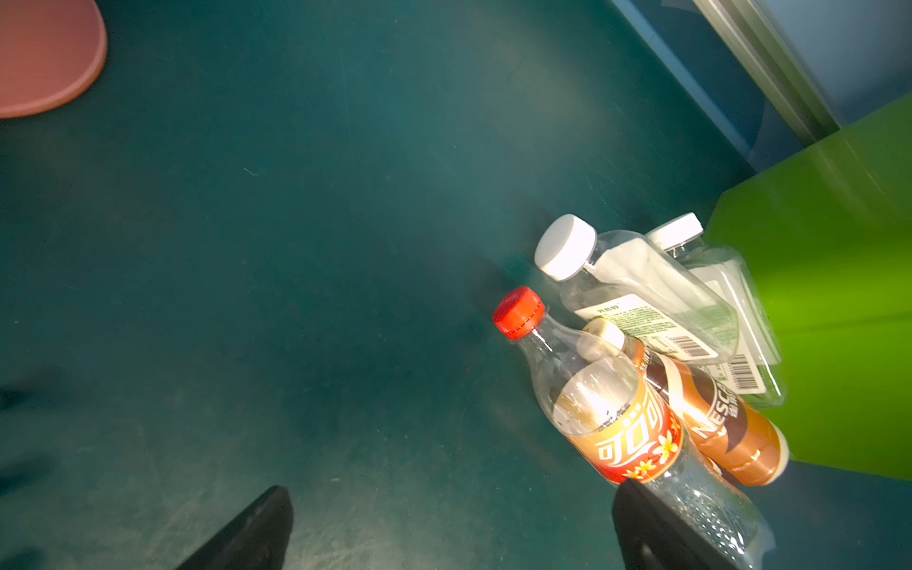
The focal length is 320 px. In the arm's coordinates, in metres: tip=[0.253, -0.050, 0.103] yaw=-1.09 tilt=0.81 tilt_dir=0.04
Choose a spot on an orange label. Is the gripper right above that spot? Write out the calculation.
Orange label: at (634, 448)
Where the gripper would land: (375, 447)
Offset right in the image ≈ 0.129 m
Offset up in the image ≈ -0.001 m
Image right, in the arm's axes = (cos(yaw), sin(yaw)) = (cos(-1.09), sin(-1.09)) = (0.462, -0.887)
Image up, in the arm's axes = (-sin(yaw), cos(yaw)) = (0.887, 0.462)
Move = offset right × image right + offset up × image up = 0.129 × (0.462, -0.887) + (-0.001) × (0.887, 0.462) = (0.059, -0.115) m
Goal = tip + move = (0.253, -0.050) + (0.059, -0.115) = (0.312, -0.165) m
Distance to move = √(0.059² + (-0.115)²) = 0.129 m
Lined up (within 0.02 m)? 0.129 ≥ 0.02, so no
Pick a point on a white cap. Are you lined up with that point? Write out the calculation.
White cap: at (565, 248)
Where the gripper would land: (375, 447)
Offset right in the image ≈ 0.100 m
Offset up in the image ≈ 0.108 m
Image right, in the arm's axes = (cos(yaw), sin(yaw)) = (cos(-1.09), sin(-1.09)) = (0.462, -0.887)
Image up, in the arm's axes = (-sin(yaw), cos(yaw)) = (0.887, 0.462)
Move = offset right × image right + offset up × image up = 0.100 × (0.462, -0.887) + 0.108 × (0.887, 0.462) = (0.142, -0.039) m
Goal = tip + move = (0.253, -0.050) + (0.142, -0.039) = (0.395, -0.089) m
Distance to move = √(0.142² + (-0.039)²) = 0.147 m
Lined up (within 0.02 m)? 0.147 ≥ 0.02, so no
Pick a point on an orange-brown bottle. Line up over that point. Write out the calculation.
Orange-brown bottle: at (733, 434)
Where the gripper would land: (375, 447)
Offset right in the image ≈ 0.229 m
Offset up in the image ≈ 0.001 m
Image right, in the arm's axes = (cos(yaw), sin(yaw)) = (cos(-1.09), sin(-1.09)) = (0.462, -0.887)
Image up, in the arm's axes = (-sin(yaw), cos(yaw)) = (0.887, 0.462)
Move = offset right × image right + offset up × image up = 0.229 × (0.462, -0.887) + 0.001 × (0.887, 0.462) = (0.107, -0.203) m
Goal = tip + move = (0.253, -0.050) + (0.107, -0.203) = (0.360, -0.253) m
Distance to move = √(0.107² + (-0.203)²) = 0.229 m
Lined up already (within 0.02 m)? 0.229 ≥ 0.02, so no
